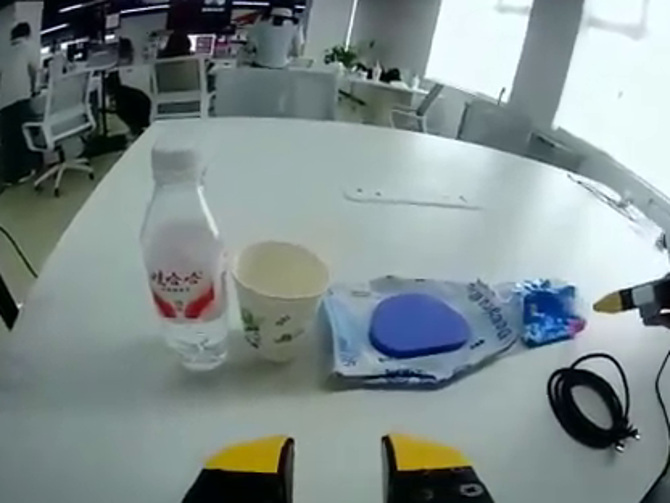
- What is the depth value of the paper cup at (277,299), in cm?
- Estimated at 22.7 centimetres.
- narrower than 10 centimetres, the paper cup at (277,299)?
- yes
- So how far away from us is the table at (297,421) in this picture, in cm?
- 24.0 centimetres.
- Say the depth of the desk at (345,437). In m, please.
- About 0.236 metres.
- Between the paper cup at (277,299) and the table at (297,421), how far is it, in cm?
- Just about 9.4 centimetres.
